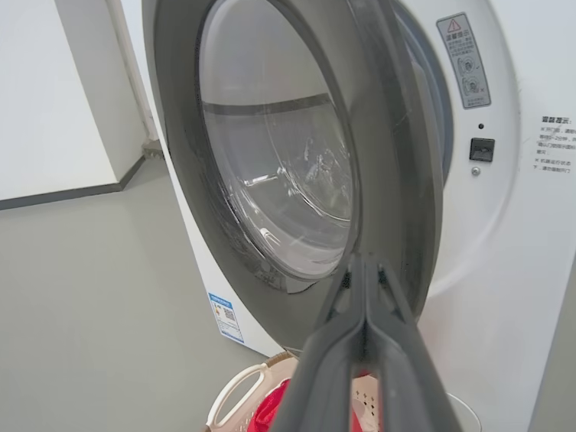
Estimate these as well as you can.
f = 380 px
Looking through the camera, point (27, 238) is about one hundred sixty centimetres away.
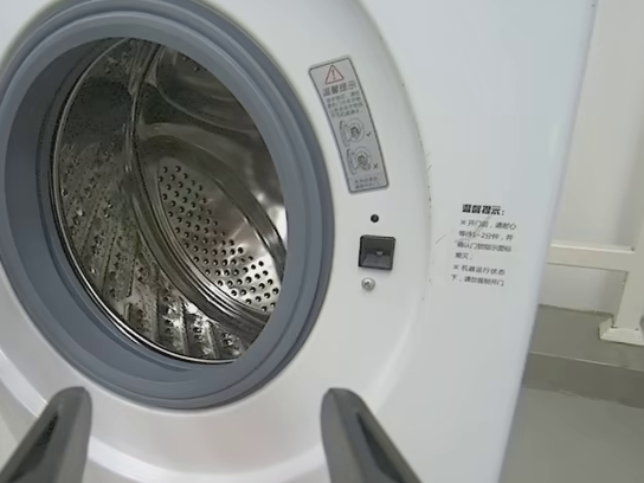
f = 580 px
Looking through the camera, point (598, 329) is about one hundred thirty-one centimetres away.
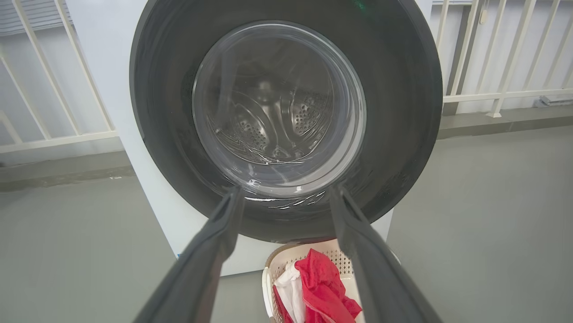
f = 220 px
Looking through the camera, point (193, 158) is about forty-four centimetres away.
